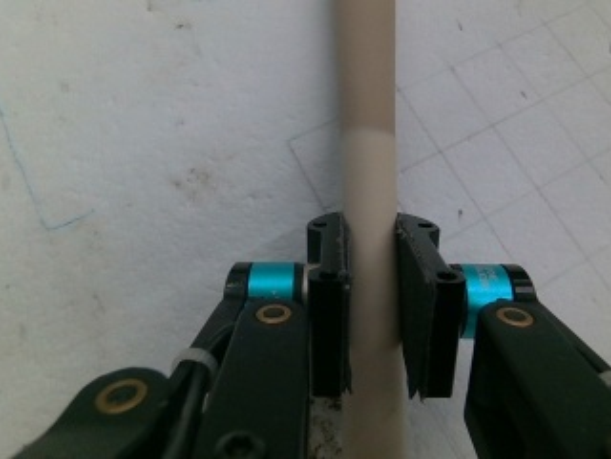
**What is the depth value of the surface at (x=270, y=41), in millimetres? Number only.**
135

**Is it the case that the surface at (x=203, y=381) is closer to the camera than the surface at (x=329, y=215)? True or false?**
True.

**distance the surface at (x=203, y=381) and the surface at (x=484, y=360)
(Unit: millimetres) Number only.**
45

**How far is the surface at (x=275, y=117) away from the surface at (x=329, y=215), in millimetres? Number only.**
45

